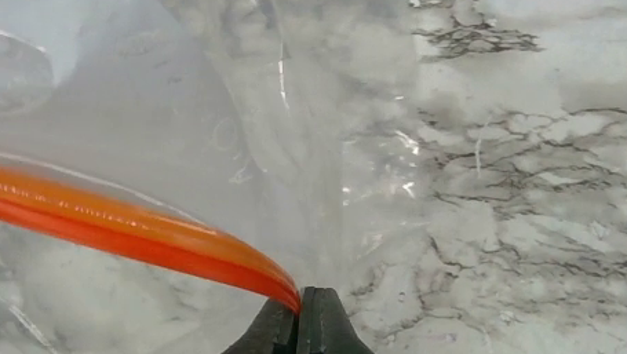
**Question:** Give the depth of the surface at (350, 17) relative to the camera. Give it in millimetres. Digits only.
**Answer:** 424

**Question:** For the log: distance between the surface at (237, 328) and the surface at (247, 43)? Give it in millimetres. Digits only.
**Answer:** 209

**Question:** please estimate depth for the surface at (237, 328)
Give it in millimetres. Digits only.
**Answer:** 382

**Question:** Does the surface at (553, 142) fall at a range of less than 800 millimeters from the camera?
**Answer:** yes

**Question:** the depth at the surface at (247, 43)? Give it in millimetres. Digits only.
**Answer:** 453

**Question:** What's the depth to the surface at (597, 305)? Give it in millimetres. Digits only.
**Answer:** 306

